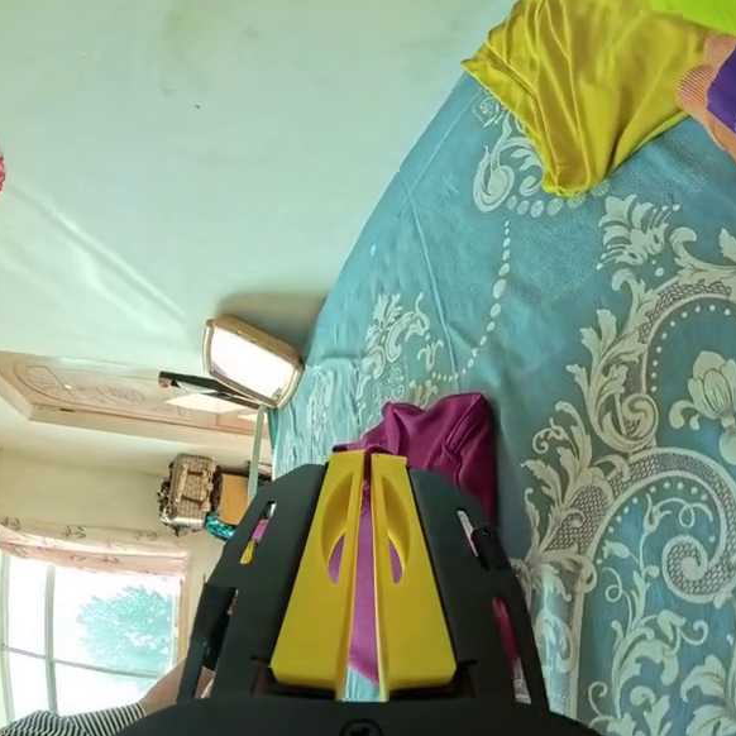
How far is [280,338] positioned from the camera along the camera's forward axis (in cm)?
122.0

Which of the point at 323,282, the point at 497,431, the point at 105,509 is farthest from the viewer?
the point at 105,509

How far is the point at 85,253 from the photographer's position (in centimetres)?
82.3

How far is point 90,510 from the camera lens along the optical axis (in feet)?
8.046

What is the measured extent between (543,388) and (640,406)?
0.268ft

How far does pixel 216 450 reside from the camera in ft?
7.803

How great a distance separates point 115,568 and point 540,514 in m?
3.535

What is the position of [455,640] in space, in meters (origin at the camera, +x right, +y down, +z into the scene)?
(0.017, 0.051, 0.052)

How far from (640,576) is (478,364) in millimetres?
230

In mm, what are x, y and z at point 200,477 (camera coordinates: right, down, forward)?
(-1256, 758, 2356)

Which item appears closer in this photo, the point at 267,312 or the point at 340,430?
the point at 340,430

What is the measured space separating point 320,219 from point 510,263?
0.609 meters

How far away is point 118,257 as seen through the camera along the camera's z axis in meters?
0.861

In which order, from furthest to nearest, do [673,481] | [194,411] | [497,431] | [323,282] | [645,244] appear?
[194,411] → [323,282] → [497,431] → [645,244] → [673,481]

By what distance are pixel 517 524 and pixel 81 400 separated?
2.491 metres

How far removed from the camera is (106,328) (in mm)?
1126

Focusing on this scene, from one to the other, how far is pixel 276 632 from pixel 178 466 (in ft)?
9.104

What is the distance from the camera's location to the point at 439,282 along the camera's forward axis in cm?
44.9

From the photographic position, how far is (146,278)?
3.107 feet

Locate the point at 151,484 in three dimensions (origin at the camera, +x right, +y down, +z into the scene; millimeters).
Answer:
(-2025, 975, 2775)

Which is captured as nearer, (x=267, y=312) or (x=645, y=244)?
(x=645, y=244)

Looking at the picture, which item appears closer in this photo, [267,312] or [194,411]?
[267,312]

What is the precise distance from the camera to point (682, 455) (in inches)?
5.41
